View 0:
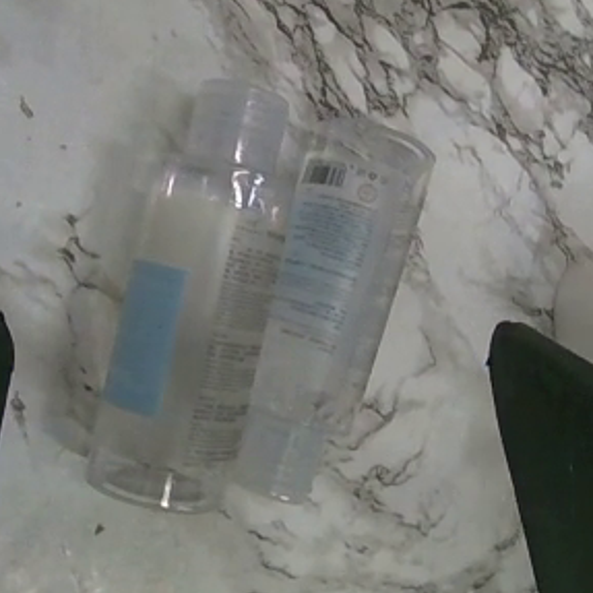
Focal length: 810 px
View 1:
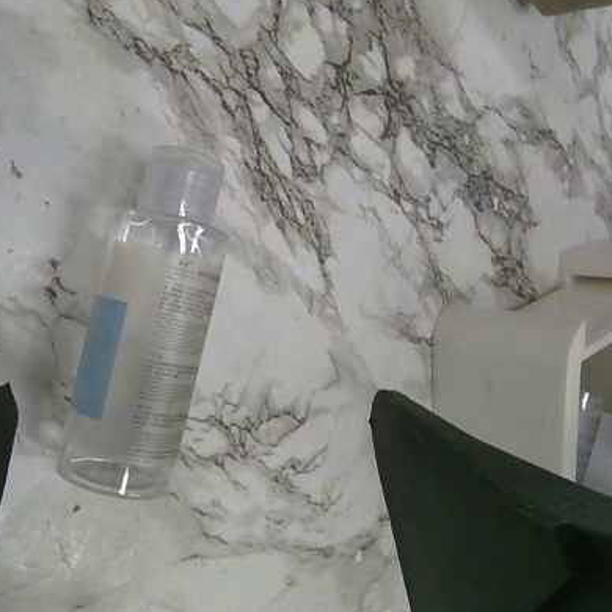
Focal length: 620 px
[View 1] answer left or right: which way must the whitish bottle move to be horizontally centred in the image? right
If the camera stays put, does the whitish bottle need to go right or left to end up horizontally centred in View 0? right
